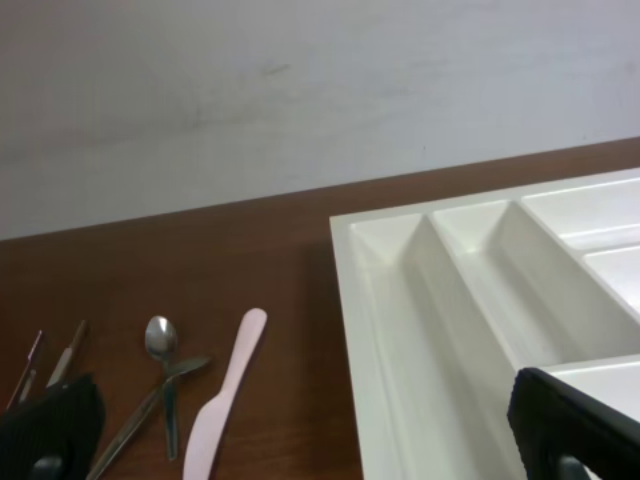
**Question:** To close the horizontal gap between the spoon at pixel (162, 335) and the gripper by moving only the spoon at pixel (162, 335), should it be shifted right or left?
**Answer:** Right

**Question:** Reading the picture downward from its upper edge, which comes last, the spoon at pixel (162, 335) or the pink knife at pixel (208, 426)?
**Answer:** The pink knife

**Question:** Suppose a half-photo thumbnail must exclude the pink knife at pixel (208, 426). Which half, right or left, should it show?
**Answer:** Right

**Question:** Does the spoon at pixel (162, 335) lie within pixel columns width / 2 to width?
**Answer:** No

